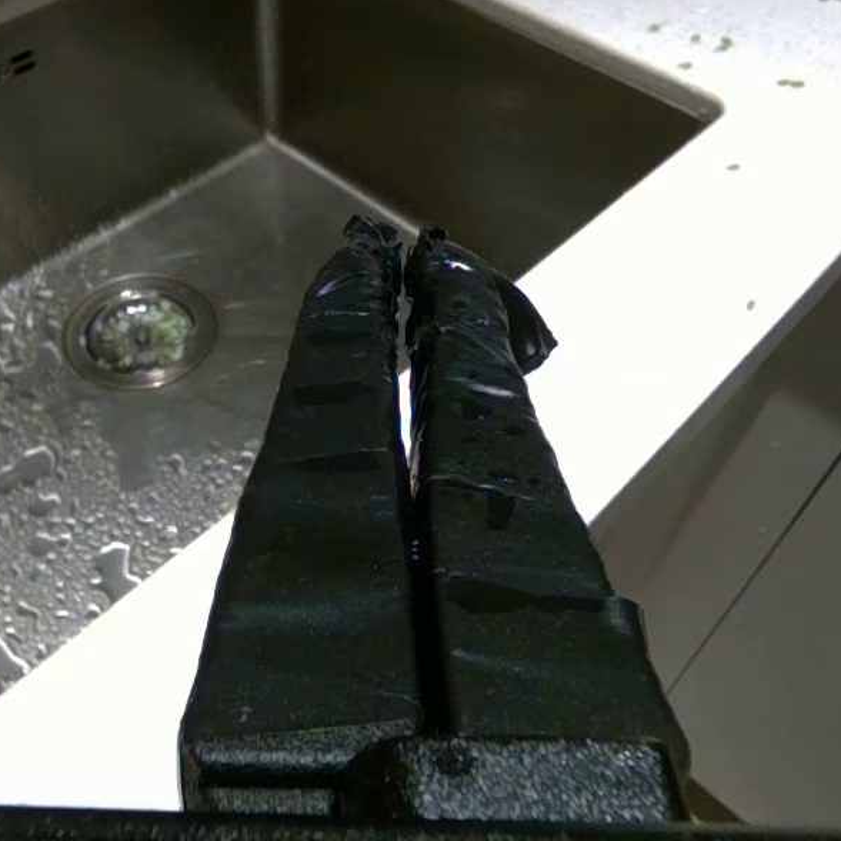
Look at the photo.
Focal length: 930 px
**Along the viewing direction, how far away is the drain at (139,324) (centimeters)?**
72.9 cm.

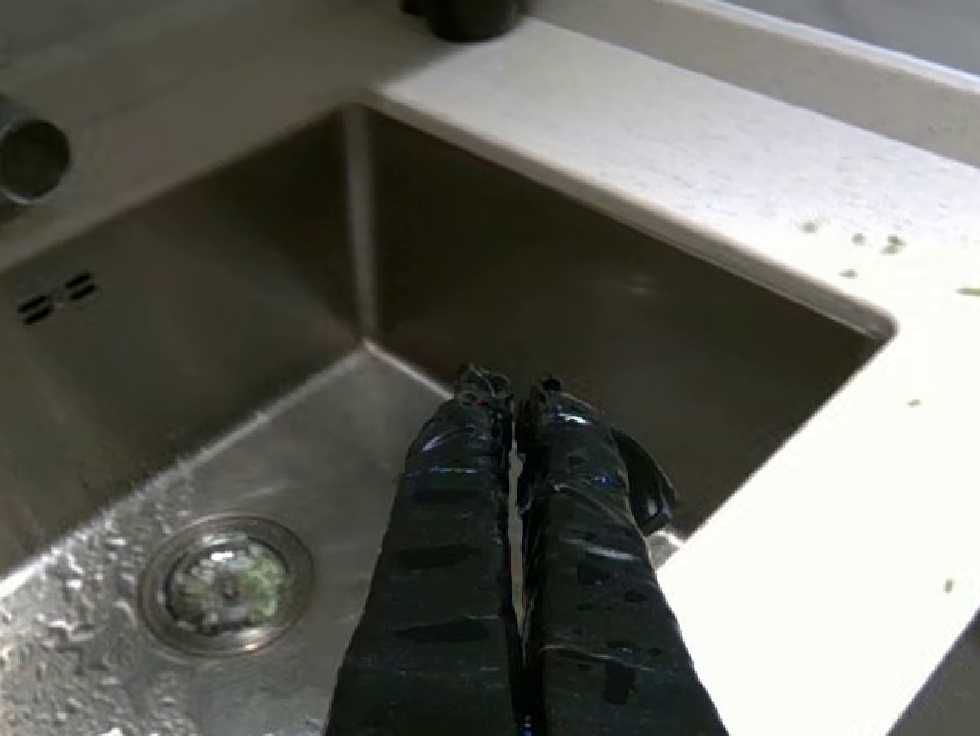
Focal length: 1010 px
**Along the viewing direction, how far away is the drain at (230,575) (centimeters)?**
68.6 cm.

